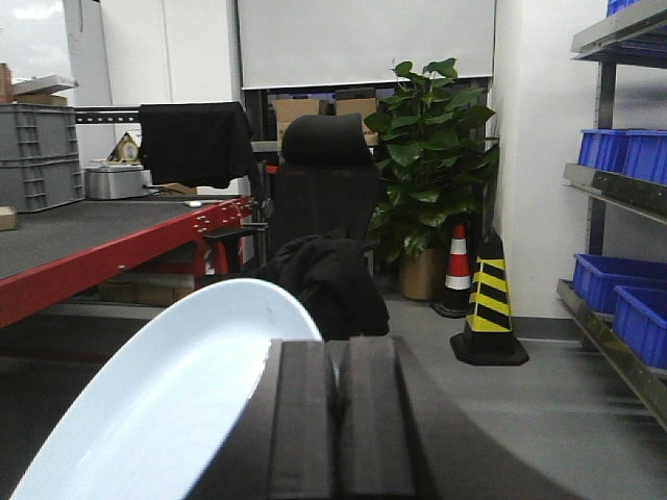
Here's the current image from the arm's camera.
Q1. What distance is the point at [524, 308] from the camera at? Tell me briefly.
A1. The point at [524, 308] sits about 2.53 metres away.

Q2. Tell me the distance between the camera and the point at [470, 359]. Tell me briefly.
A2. The camera is 2.35 metres from the point at [470, 359].

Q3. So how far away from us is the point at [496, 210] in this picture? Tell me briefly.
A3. 2.93 metres or so.

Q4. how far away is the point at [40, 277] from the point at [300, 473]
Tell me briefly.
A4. I get 1.11 metres.

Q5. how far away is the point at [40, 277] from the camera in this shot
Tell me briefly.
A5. Roughly 1.02 metres.

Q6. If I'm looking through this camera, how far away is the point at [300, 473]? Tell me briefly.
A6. Depth: 0.07 metres.

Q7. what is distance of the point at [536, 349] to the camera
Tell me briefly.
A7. It's about 2.45 metres away.

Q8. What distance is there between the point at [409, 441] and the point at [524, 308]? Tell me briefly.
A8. approx 2.64 metres

